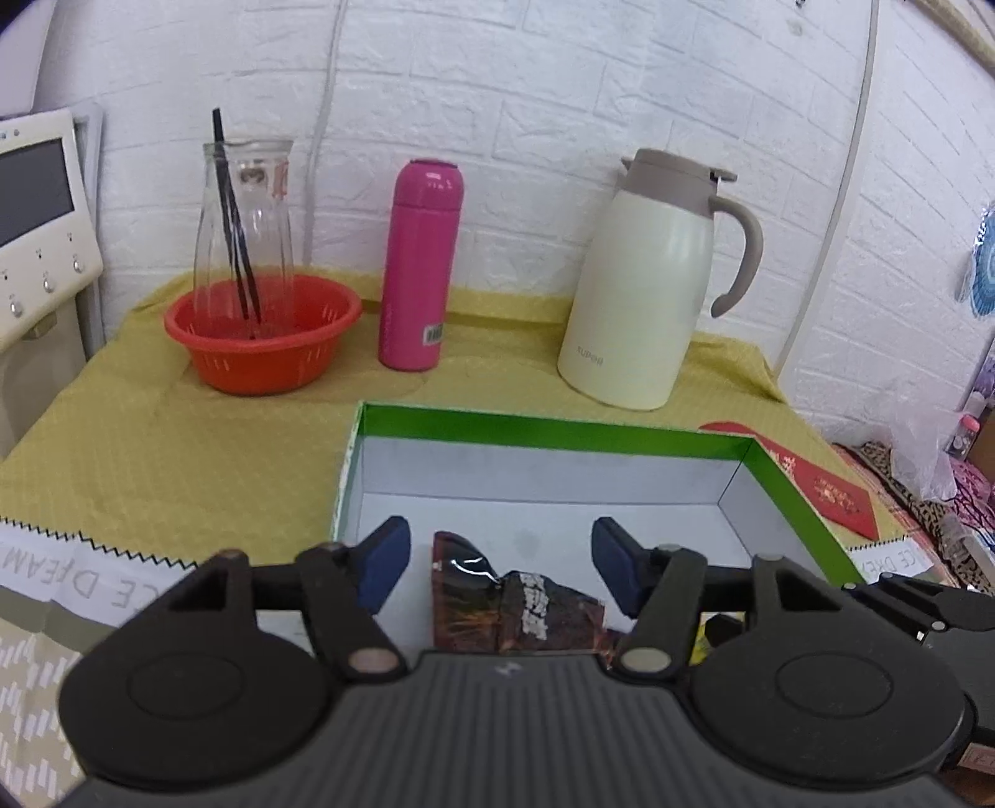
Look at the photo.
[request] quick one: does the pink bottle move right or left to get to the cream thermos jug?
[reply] Right.
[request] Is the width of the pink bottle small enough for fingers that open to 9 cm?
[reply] Yes.
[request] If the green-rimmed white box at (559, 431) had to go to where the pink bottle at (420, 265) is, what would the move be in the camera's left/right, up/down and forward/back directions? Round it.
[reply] 11 cm to the left, 14 cm up, 11 cm forward.
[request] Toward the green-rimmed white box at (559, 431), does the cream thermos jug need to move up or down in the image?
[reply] Down.
